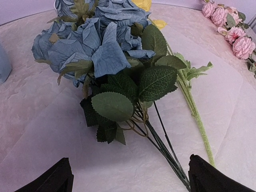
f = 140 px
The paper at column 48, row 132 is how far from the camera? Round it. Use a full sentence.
Measured from the camera, the paper at column 48, row 132 is 7 in away.
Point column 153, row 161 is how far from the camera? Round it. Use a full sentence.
Measured from the camera, point column 153, row 161 is 7 in away.
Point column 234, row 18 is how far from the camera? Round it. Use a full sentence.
Measured from the camera, point column 234, row 18 is 14 in away.
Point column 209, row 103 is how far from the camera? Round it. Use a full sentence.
Measured from the camera, point column 209, row 103 is 9 in away.
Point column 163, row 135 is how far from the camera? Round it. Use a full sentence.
Measured from the camera, point column 163, row 135 is 8 in away.
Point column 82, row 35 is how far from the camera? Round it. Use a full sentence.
Measured from the camera, point column 82, row 35 is 6 in away.
